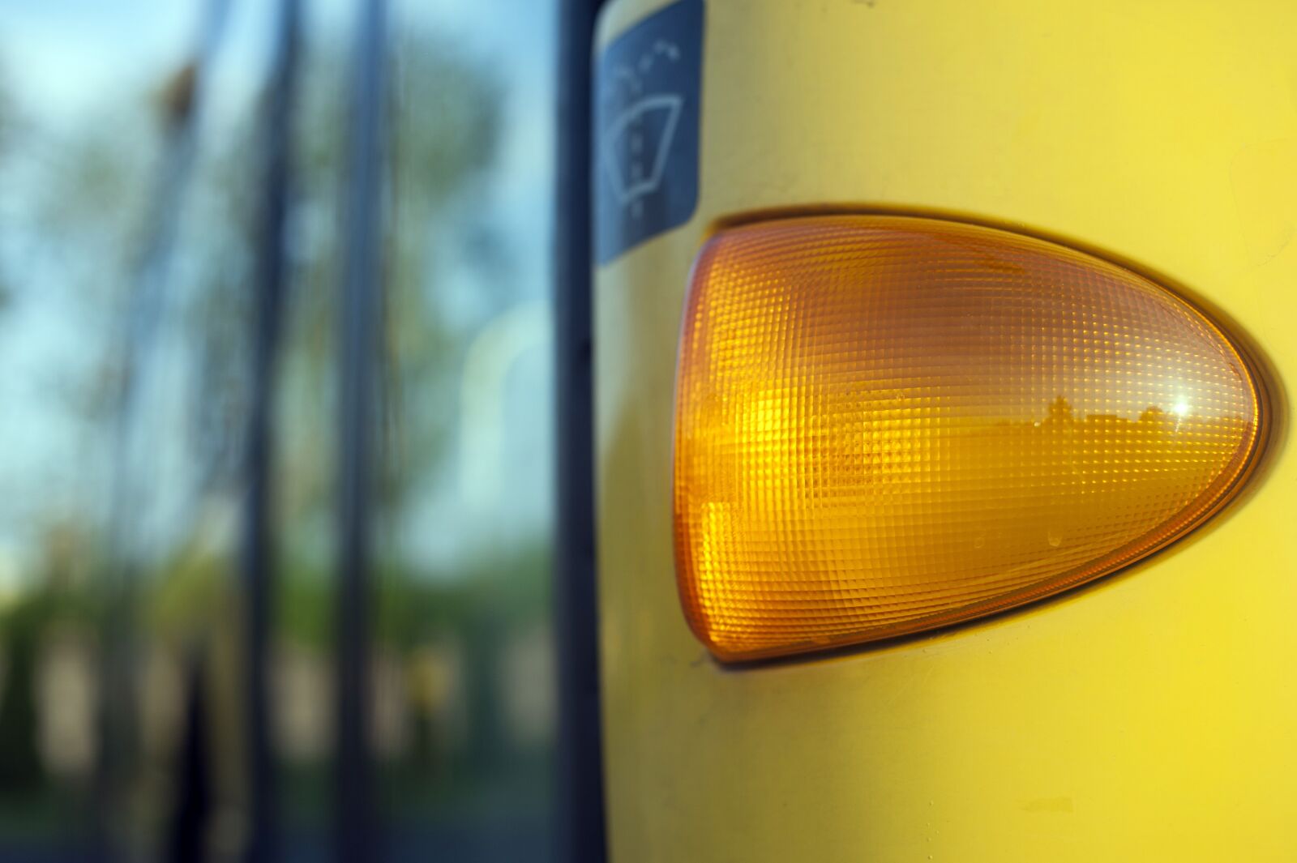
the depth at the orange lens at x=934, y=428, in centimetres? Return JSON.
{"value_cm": 41.2}
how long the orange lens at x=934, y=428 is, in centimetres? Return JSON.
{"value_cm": 13.0}
